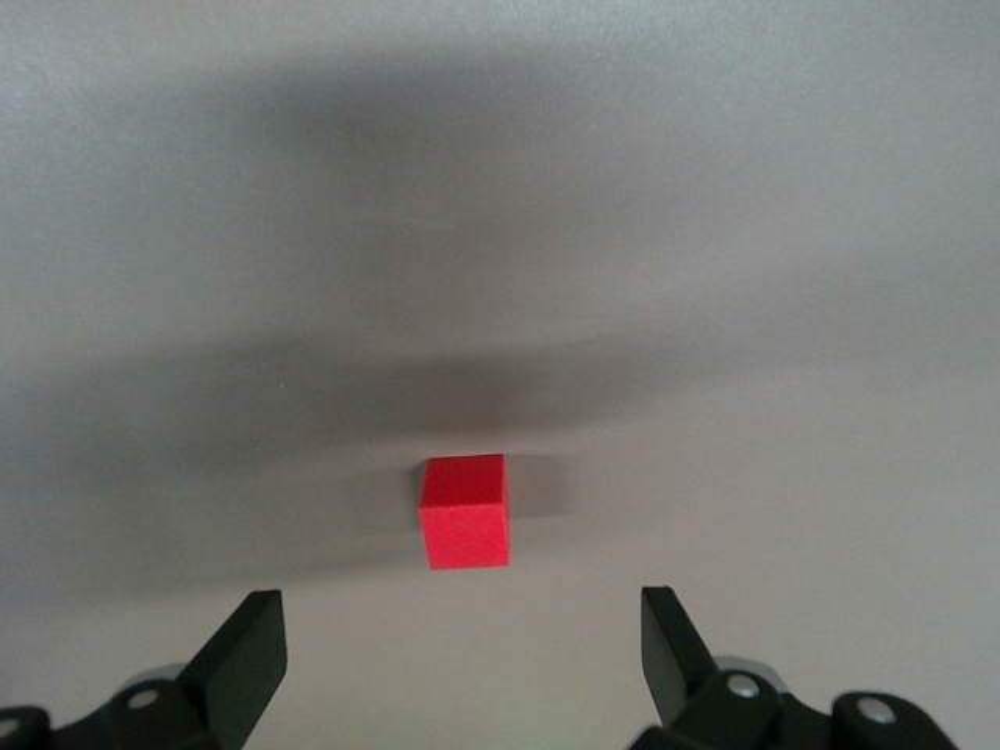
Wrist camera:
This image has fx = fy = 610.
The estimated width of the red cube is 35mm.
